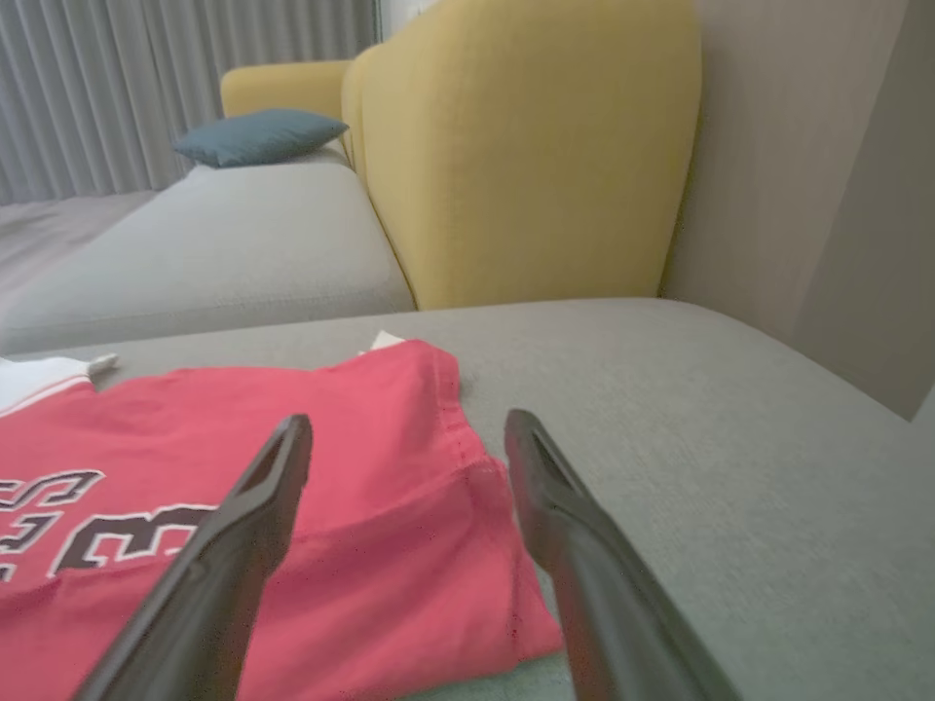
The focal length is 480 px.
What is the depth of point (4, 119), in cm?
306.0
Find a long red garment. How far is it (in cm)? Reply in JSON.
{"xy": [14, 512], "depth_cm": 24.5}
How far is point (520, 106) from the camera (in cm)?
48.3
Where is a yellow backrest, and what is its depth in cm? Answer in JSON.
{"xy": [520, 105], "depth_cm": 48.2}
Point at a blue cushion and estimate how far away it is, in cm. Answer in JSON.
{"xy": [273, 134], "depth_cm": 155.5}
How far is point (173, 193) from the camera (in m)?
1.157
